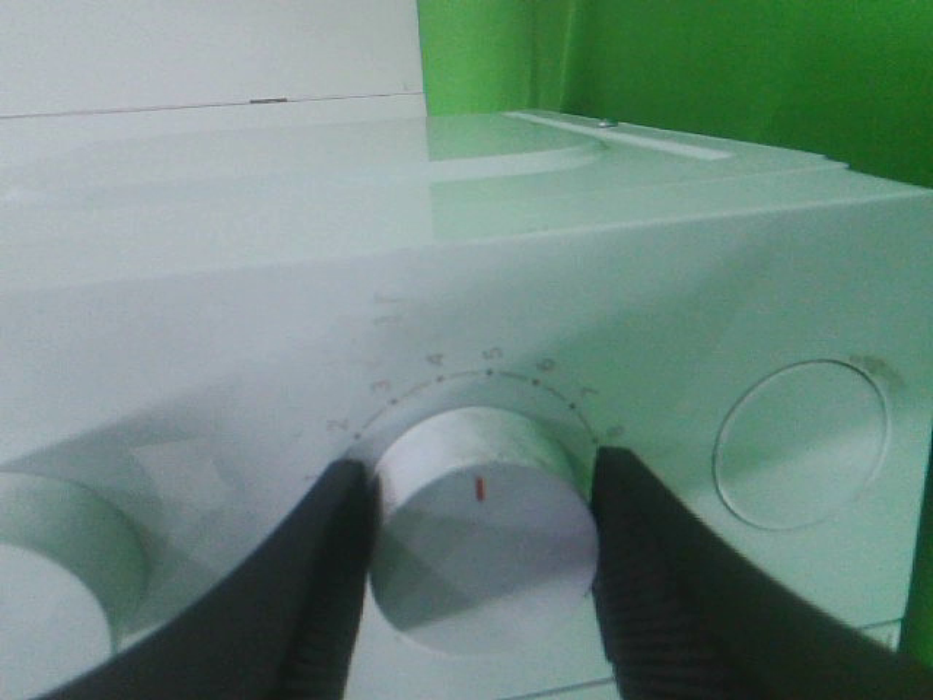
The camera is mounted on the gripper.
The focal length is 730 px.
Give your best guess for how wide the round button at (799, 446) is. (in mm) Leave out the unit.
34
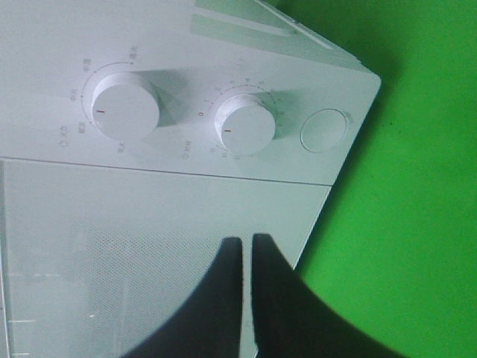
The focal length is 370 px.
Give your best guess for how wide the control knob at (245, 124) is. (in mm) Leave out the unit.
35
